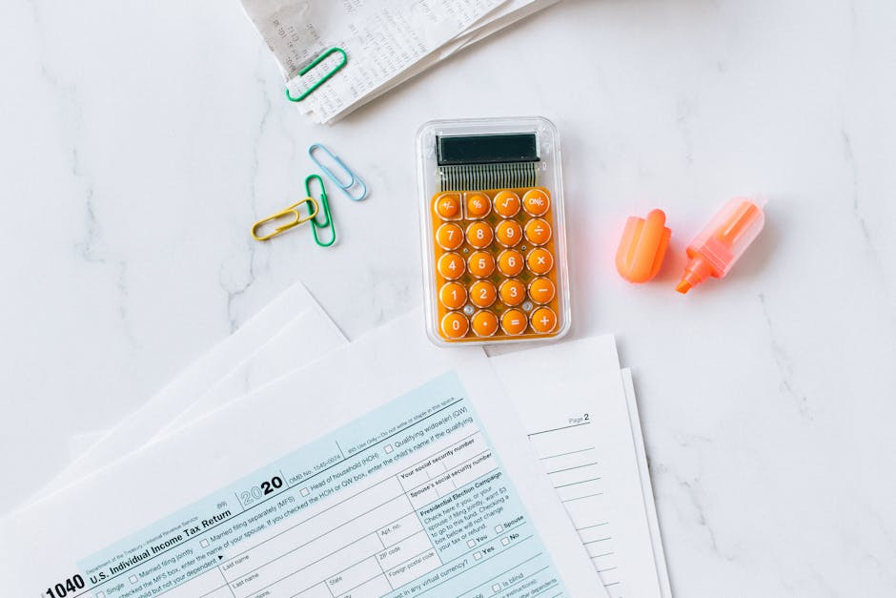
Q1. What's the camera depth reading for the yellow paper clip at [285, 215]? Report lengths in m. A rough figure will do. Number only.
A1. 0.49

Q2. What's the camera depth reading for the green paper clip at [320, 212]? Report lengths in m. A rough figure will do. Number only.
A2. 0.49

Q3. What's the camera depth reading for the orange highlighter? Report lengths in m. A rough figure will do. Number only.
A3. 0.48

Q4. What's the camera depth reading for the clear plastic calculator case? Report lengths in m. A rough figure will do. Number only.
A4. 0.49

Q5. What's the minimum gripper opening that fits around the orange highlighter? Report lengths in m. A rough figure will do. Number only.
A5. 0.02

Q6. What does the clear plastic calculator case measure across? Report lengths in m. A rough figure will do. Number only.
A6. 0.05

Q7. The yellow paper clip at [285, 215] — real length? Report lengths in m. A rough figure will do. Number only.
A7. 0.03

